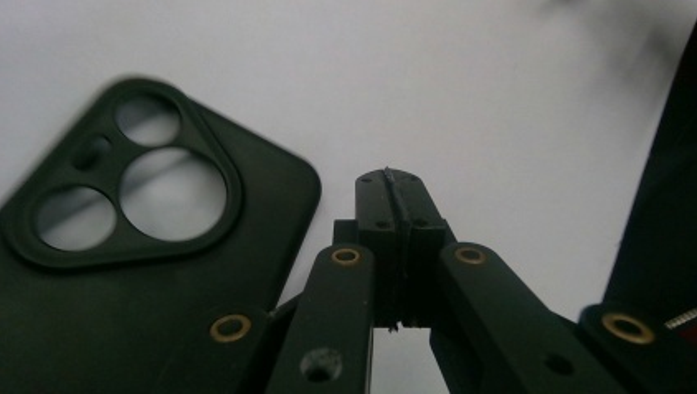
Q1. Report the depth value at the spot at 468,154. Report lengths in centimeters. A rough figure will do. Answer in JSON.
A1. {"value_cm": 18}

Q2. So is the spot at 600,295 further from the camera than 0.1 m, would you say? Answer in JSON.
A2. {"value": true}

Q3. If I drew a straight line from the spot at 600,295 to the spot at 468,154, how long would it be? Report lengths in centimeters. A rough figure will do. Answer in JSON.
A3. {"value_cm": 10}

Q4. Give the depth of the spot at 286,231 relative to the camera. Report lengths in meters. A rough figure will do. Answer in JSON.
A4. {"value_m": 0.12}

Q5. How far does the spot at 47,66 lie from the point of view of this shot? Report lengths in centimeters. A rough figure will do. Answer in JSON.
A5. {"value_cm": 12}

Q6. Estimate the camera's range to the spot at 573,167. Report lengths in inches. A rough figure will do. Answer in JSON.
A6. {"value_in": 8}

